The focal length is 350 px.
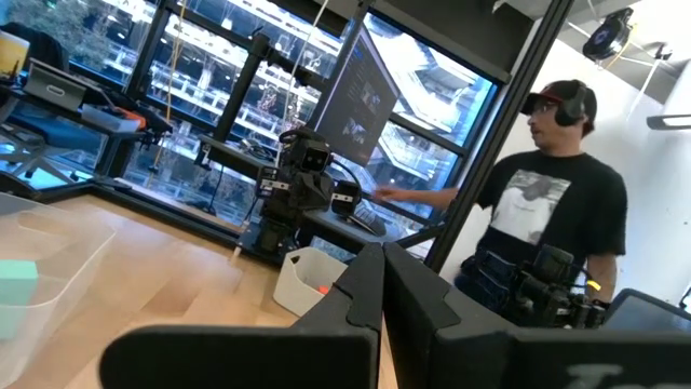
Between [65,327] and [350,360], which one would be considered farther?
[65,327]

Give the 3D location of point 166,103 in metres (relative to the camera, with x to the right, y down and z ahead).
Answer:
(-1.712, -0.890, 3.262)

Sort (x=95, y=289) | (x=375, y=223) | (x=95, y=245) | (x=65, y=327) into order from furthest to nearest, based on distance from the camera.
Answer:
1. (x=375, y=223)
2. (x=95, y=289)
3. (x=95, y=245)
4. (x=65, y=327)

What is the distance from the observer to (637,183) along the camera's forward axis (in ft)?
10.381

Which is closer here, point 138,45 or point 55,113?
point 55,113

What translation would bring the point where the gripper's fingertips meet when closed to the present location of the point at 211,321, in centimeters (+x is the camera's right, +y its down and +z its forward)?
(-20.0, 15.1, 36.9)

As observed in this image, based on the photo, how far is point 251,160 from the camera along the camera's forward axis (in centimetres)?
115.7

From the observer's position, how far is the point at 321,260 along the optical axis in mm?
706

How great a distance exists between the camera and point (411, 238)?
31.29 inches

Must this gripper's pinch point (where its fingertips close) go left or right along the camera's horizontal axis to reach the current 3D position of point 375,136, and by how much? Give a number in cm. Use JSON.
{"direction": "right", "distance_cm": 10.1}

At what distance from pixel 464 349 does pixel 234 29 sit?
3.724 m

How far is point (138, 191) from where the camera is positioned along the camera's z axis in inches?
30.52

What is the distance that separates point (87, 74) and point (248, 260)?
345.8cm

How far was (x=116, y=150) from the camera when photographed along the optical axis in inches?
79.35

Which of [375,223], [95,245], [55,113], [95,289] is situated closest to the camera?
[95,245]

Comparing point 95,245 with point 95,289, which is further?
point 95,289

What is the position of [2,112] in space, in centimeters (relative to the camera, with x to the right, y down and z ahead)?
(-226.4, -55.5, 226.5)

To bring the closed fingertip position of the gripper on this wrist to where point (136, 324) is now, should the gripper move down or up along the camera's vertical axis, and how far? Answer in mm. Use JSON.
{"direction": "down", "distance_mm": 132}

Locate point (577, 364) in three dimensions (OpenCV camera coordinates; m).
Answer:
(0.023, 0.017, 0.035)

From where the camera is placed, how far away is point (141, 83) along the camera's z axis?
3.212 meters

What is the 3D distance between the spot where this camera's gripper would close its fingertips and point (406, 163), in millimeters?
3601

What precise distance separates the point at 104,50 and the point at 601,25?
4.204 meters

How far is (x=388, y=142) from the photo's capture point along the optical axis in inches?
140.95

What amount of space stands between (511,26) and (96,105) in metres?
3.450

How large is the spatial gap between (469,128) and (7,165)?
3.922 m

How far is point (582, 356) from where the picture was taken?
35 millimetres

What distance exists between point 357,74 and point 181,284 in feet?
2.683
